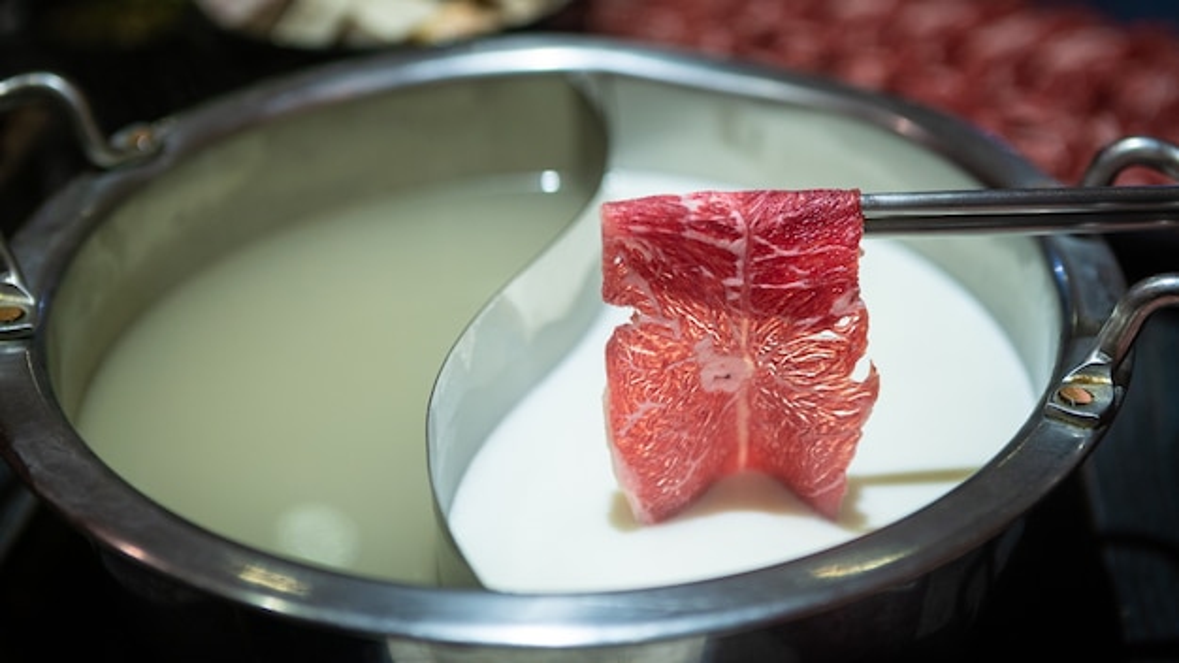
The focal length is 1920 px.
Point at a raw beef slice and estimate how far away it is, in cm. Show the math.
Pixel: (737, 345)
Edges: (703, 492), (748, 194)
Apparent size = sqrt((748 - 703)**2 + (492 - 194)**2) = 301 px
Physical size ~ 8.5 cm
Depth = focal length * physical size / apparent size = 1920 * 8.5 / 301 = 54.2 cm
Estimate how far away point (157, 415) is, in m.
0.640
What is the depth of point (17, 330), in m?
0.572
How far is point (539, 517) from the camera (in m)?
0.576
